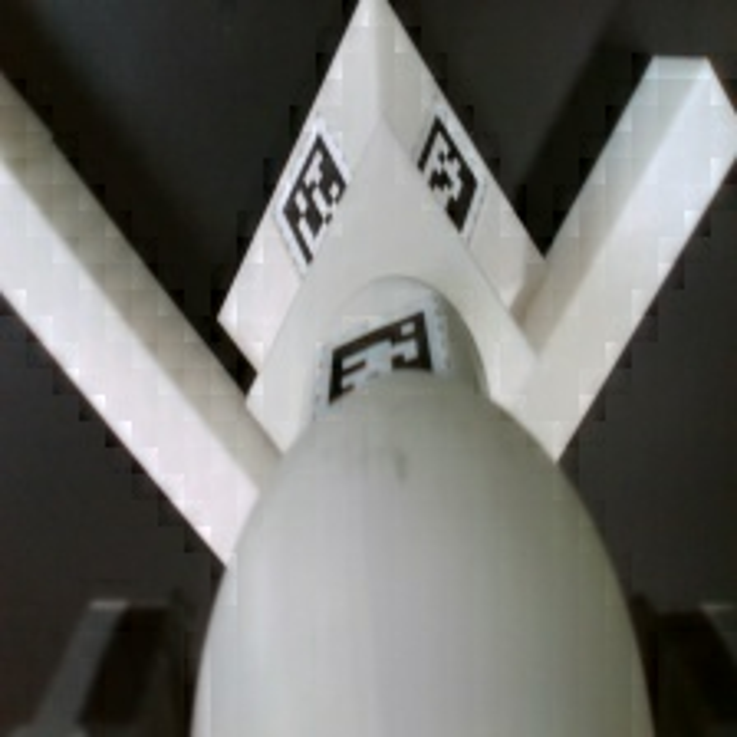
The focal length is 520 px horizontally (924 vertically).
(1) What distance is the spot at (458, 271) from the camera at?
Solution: 134 millimetres
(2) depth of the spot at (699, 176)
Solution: 162 millimetres
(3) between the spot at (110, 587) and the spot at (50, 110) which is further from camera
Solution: the spot at (110, 587)
